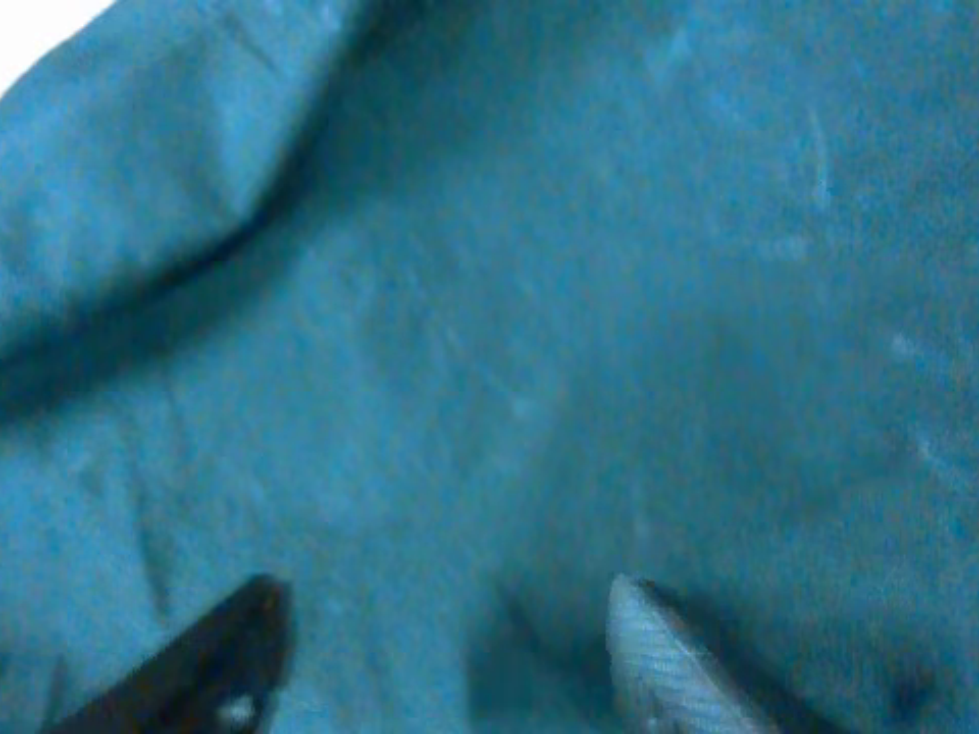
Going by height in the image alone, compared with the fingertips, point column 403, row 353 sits higher.
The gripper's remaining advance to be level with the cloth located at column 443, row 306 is 9.9 cm.
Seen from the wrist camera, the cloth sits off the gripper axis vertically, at 1.1 cm up.
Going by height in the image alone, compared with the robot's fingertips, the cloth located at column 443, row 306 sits higher.
